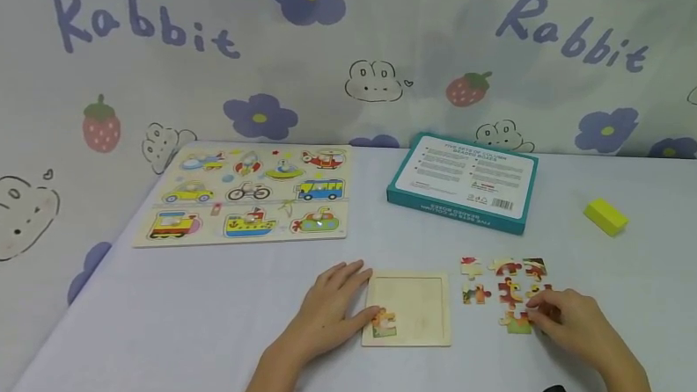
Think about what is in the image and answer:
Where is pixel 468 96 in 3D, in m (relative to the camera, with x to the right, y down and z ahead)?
(0.197, -0.184, 0.644)

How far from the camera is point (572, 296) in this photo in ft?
1.478

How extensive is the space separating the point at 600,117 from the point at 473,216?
0.315 m

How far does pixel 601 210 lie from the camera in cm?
56.6

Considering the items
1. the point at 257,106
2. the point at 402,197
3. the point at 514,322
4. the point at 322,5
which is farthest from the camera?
the point at 257,106

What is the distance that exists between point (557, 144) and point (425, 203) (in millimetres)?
301

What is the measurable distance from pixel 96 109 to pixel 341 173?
1.123ft

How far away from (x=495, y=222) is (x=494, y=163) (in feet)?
0.418

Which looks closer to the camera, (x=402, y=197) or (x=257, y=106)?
(x=402, y=197)

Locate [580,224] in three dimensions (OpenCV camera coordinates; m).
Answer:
(0.362, 0.053, 0.591)

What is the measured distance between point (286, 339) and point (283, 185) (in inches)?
11.86

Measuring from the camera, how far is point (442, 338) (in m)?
0.508

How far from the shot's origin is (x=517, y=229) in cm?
59.0

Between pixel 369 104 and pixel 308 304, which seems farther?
pixel 369 104

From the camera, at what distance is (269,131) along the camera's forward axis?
0.772 meters

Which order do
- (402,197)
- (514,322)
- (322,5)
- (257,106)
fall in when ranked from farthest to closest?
(257,106) > (402,197) > (322,5) > (514,322)

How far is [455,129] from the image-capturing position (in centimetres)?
70.6

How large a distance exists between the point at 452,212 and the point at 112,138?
0.491m

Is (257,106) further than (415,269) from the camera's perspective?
Yes

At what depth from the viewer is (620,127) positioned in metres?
0.650

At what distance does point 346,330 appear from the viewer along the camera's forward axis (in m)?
0.510

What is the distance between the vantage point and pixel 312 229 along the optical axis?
25.27 inches

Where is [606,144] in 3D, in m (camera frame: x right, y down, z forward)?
(0.481, -0.104, 0.685)
